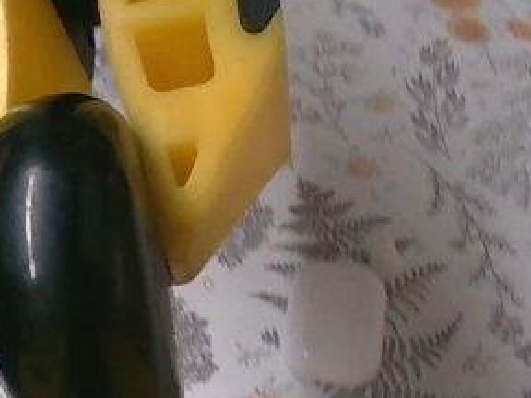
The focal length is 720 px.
Input: Would carrying the white charging case located at x=336, y=323 to the pod located at x=78, y=277 move it farther from the camera or closer to the camera?
Output: Closer.
Input: Which horizontal direction in the frame leads the white charging case located at x=336, y=323 to the pod located at x=78, y=277?
Output: Left.
Input: Estimate the width of the white charging case located at x=336, y=323: is it below 2 cm?
Output: No.
